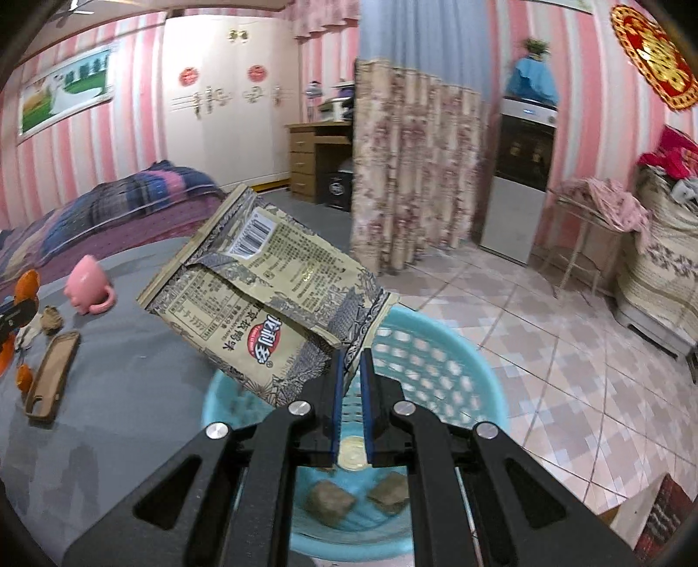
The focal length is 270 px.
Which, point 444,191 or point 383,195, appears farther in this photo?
point 444,191

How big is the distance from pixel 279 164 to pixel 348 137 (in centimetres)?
145.9

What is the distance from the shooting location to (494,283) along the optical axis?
1260 millimetres

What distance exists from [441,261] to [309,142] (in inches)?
58.03

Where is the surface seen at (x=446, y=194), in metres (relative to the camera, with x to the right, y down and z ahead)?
(0.491, -0.465, 1.247)

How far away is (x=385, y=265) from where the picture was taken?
1.217 metres

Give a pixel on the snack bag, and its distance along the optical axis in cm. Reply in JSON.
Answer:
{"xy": [266, 301], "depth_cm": 12.5}

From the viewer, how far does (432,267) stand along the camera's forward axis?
1.381 m

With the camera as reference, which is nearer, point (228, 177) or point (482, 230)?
point (482, 230)

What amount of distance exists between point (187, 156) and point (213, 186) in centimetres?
144.9

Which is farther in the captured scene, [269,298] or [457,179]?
[457,179]

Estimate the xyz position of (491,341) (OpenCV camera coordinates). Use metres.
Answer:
(0.546, 0.212, 0.916)

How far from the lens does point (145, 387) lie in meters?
0.189

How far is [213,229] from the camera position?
136 mm

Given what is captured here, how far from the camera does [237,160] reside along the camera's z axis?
2.395m

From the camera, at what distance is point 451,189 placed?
1246 millimetres

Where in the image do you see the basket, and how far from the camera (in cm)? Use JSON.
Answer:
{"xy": [441, 345], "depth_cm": 26.3}

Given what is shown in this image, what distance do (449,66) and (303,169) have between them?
1604 millimetres

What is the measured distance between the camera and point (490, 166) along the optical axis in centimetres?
144.0
